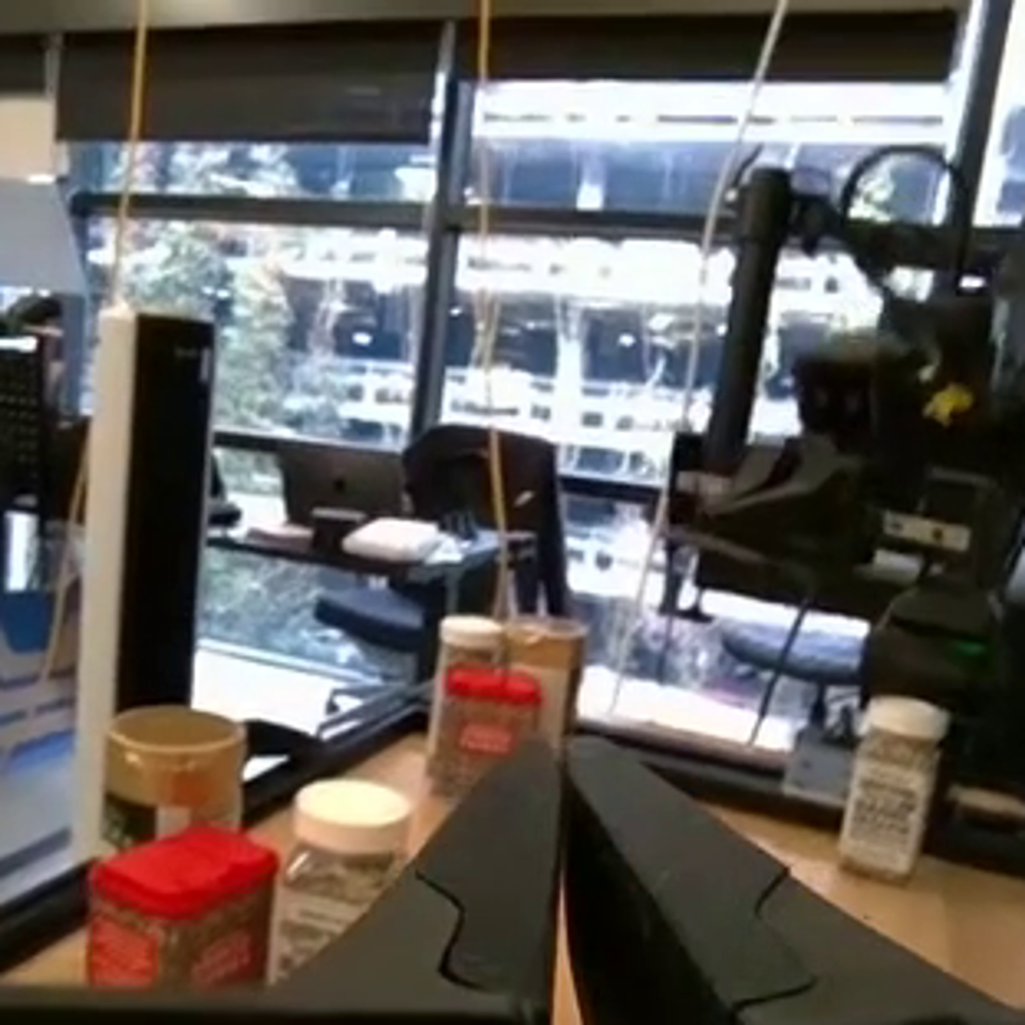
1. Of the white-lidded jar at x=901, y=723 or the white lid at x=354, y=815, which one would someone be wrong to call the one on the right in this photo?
the white lid
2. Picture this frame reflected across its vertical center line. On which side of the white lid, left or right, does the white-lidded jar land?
left
